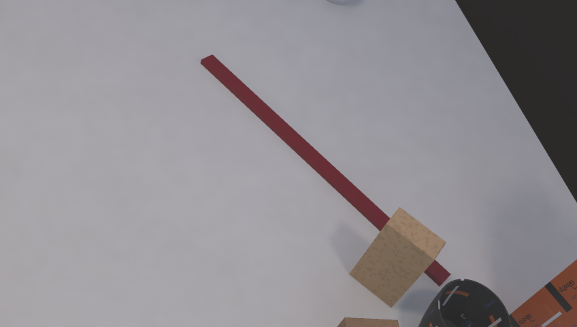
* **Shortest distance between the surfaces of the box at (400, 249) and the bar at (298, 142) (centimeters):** 3.0 cm
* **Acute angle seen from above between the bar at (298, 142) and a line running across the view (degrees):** 43 degrees
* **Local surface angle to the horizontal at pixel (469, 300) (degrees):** 84 degrees
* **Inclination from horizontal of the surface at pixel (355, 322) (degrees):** 0 degrees
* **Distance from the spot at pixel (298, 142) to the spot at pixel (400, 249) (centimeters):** 15.6 cm
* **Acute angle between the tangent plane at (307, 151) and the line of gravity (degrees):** 90 degrees
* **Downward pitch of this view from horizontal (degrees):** 47 degrees
